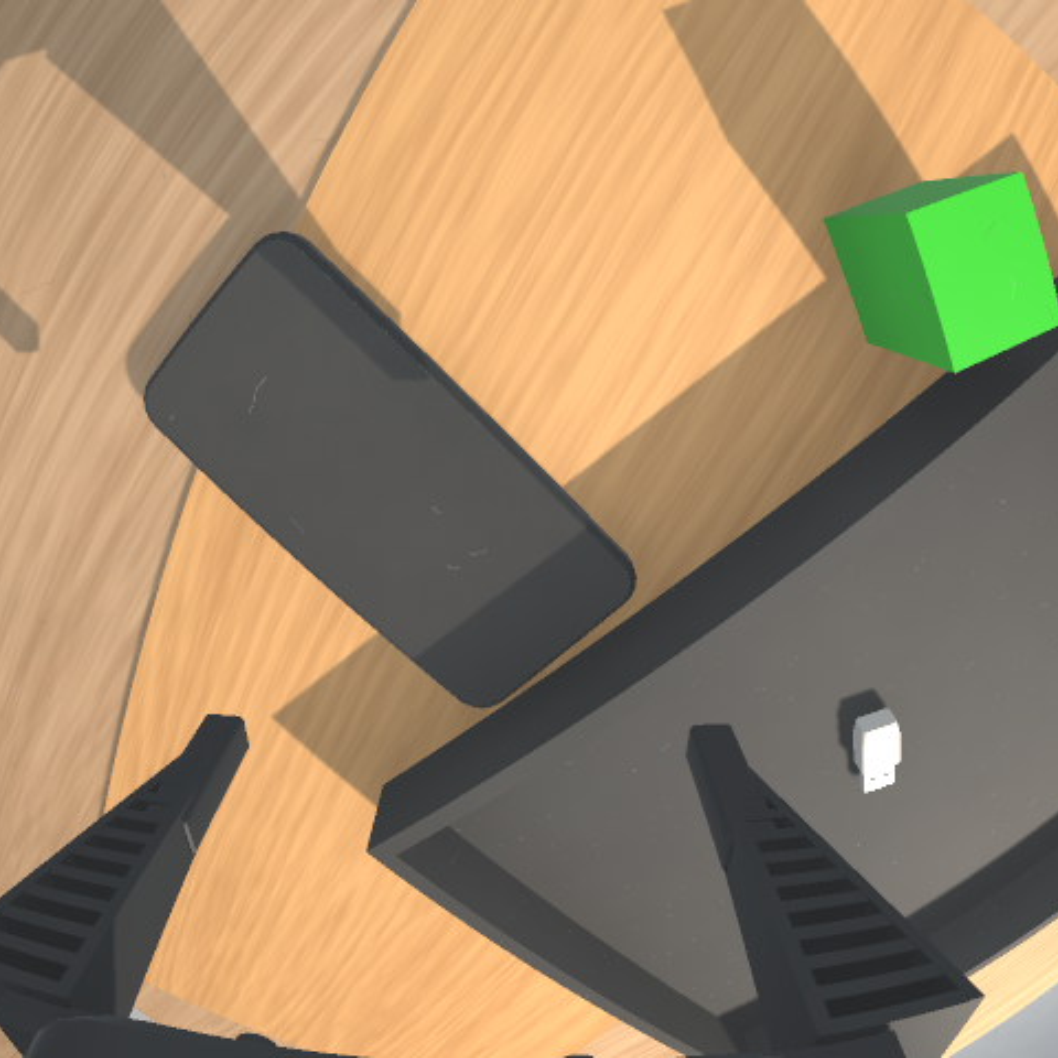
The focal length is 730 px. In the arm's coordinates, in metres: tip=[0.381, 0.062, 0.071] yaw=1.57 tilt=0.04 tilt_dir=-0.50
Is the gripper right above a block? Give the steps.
Block: pixel (948, 270)
Spot straight below the gripper: (482, 596)
Gap right in the image: about 0.104 m
Gap up in the image: about 0.098 m
Image right, in the arm's axes = (cos(yaw), sin(yaw)) = (cos(1.57), sin(1.57)) = (0.001, 1.000)
Image up, in the arm's axes = (-sin(yaw), cos(yaw)) = (-1.000, 0.001)
Move = gap right * image right + gap up * image up = 0.104 * (0.001, 1.000) + 0.098 * (-1.000, 0.001) = (-0.098, 0.104) m
Goal = tip + move = (0.381, 0.062) + (-0.098, 0.104) = (0.283, 0.166) m
Length of the move = sqrt((-0.098)^2 + 0.104^2) = 0.143 m
Lined up (within 0.02 m)? 0.143 >= 0.02, so no
